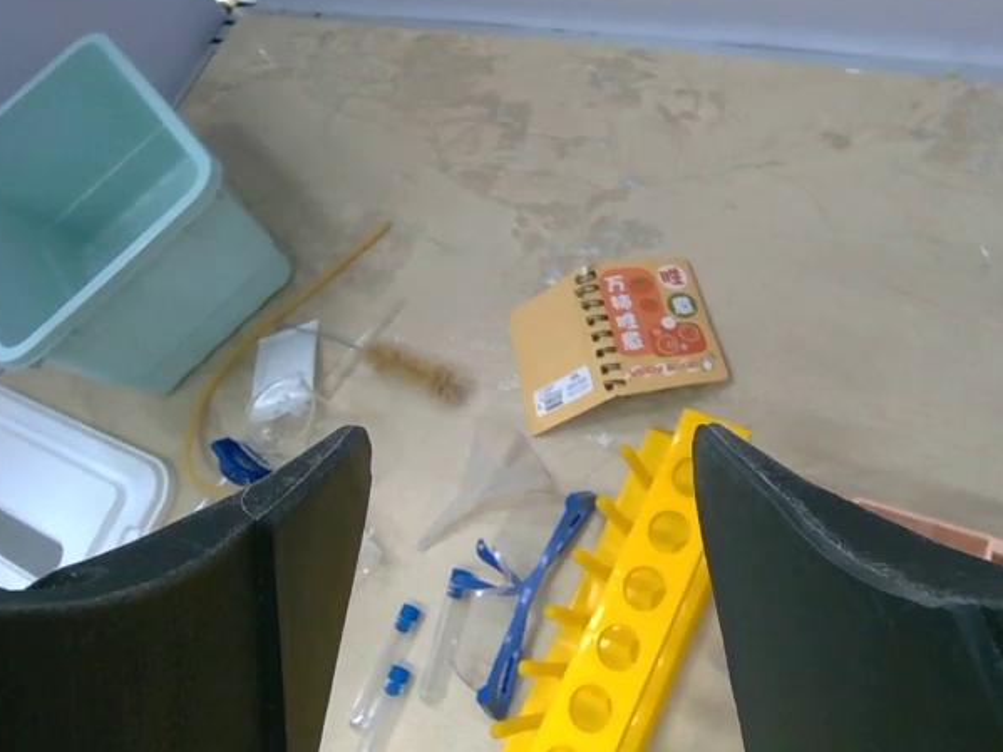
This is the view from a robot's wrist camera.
> If I exchange the positions of the blue cap seen at (407, 617) and the brown notebook, which way does the blue cap seen at (407, 617) travel in this photo, right or left?
right
> To crop this photo so the brown notebook is cut out but the blue cap seen at (407, 617) stays in, which side should be trimmed: left or right?
right
